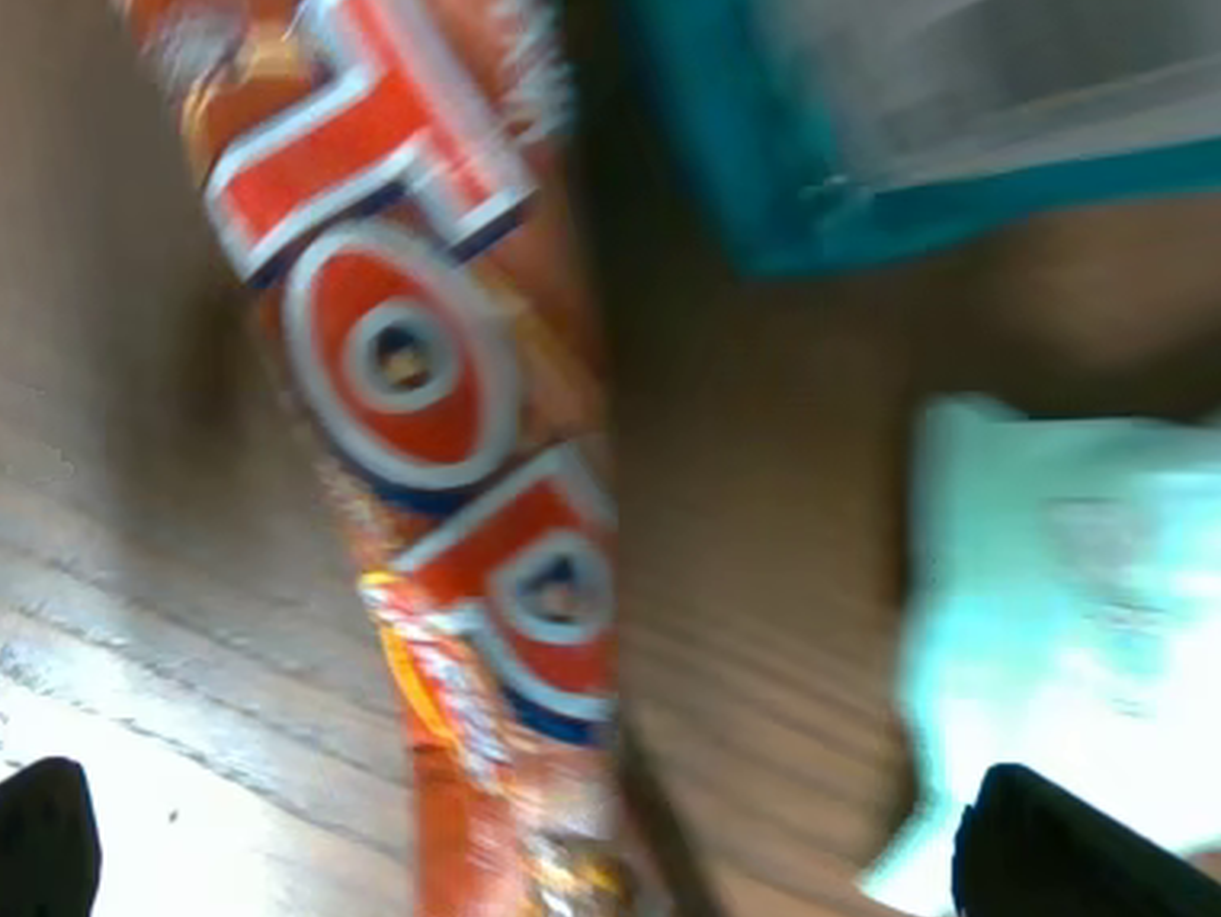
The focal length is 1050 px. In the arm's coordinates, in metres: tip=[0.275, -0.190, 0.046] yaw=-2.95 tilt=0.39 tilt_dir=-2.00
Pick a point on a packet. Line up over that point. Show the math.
Packet: at (341, 20)
Spot straight below the gripper: (456, 702)
Error right in the image: about -0.011 m
Error up in the image: about 0.079 m
Image right, in the arm's axes = (cos(yaw), sin(yaw)) = (cos(-2.95), sin(-2.95)) = (-0.982, -0.190)
Image up, in the arm's axes = (-sin(yaw), cos(yaw)) = (0.190, -0.982)
Move = error right * image right + error up * image up = -0.011 * (-0.982, -0.190) + 0.079 * (0.190, -0.982) = (0.026, -0.075) m
Goal = tip + move = (0.275, -0.190) + (0.026, -0.075) = (0.301, -0.265) m
Distance to move = sqrt(0.026^2 + (-0.075)^2) = 0.079 m
Lined up before moving (within 0.02 m)? 0.079 >= 0.02, so no
